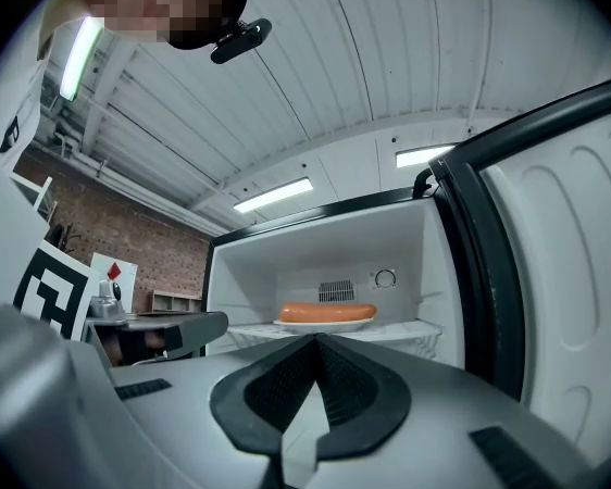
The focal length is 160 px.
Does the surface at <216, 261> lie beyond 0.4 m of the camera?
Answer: No
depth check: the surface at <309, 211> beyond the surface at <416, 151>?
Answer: No
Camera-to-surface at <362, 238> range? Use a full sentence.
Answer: The surface at <362, 238> appears at a camera distance of 0.26 m.
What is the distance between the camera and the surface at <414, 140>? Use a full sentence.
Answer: The range from the camera to the surface at <414, 140> is 1.58 m.
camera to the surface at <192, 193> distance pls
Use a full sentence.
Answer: From where the picture was taken, the surface at <192, 193> is about 2.43 m away.
